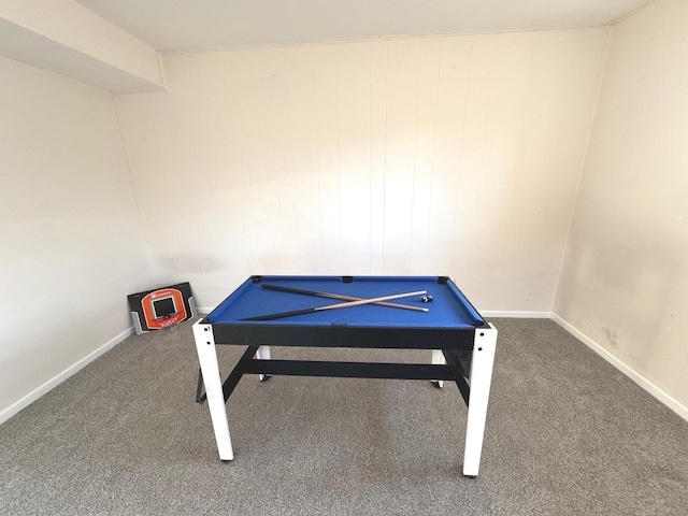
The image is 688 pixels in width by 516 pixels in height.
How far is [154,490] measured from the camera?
126 cm

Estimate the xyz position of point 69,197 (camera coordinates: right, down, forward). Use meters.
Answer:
(-2.10, -0.46, 2.10)

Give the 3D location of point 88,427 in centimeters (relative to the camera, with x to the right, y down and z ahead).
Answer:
(-150, 99, 161)

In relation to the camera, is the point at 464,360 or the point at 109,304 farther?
the point at 109,304

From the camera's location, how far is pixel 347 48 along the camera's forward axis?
2281mm

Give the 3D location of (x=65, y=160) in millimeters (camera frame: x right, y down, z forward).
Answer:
(-2100, -732, 2068)

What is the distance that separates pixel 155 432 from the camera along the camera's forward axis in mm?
1563

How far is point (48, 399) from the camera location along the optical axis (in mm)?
1848

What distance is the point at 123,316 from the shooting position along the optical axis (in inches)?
101

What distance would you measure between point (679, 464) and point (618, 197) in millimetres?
1655

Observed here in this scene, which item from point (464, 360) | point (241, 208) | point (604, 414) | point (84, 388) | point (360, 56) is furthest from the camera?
point (241, 208)

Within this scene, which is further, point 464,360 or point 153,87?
point 153,87

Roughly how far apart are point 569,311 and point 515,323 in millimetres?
449

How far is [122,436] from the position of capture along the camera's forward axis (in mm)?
1544

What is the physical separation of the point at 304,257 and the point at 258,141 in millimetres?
1170

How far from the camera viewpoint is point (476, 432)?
1.22 m

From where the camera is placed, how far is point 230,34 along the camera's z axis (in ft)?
7.03

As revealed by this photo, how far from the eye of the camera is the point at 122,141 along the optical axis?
8.44ft

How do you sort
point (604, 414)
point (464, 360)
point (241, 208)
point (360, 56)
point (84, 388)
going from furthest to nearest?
point (241, 208) > point (360, 56) > point (84, 388) > point (604, 414) > point (464, 360)

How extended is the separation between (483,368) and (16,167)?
2.97 m

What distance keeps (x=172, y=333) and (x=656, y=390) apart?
3.72 metres

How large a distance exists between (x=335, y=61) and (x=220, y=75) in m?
1.02

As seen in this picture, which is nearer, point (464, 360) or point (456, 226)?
point (464, 360)
